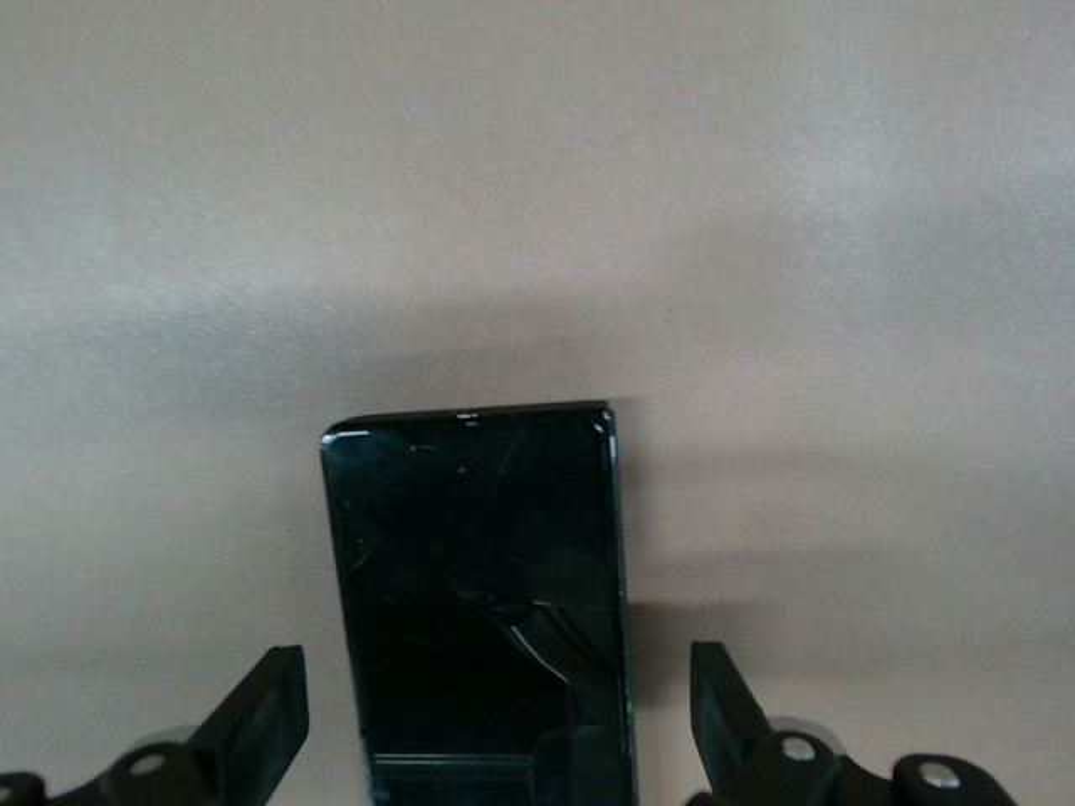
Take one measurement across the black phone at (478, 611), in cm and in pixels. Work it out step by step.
Real size: about 6.8 cm
Edges: (344, 620), (626, 602)
Apparent size = sqrt((626 - 344)^2 + (620 - 602)^2) = 283 px
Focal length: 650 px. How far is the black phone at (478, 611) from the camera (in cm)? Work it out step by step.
Distance from the camera = focal length * real size / apparent size = 650 * 6.8 / 283 = 15.6 cm
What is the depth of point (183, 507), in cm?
17.3
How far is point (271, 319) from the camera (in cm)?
16.1
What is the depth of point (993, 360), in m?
0.151
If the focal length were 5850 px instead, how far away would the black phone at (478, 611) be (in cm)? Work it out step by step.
Distance from the camera = focal length * real size / apparent size = 5850 * 6.8 / 283 = 140.6 cm
